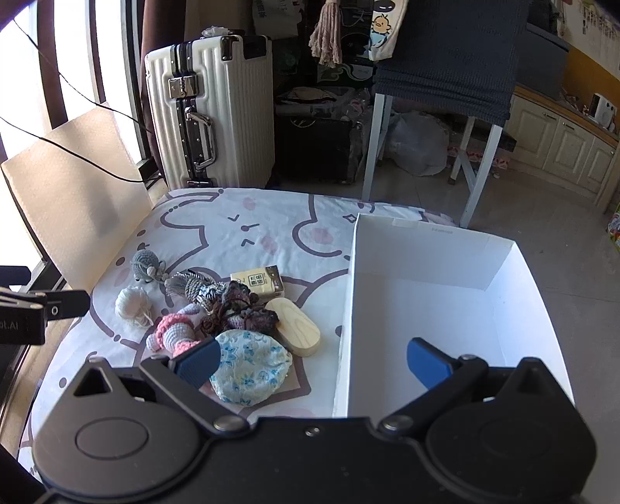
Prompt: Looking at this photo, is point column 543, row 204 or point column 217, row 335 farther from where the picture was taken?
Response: point column 543, row 204

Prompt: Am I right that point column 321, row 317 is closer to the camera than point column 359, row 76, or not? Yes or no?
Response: yes

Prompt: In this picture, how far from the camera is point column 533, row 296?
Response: 31.1 centimeters

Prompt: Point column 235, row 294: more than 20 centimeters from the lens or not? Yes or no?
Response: yes

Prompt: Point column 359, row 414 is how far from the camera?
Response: 30.7 centimeters

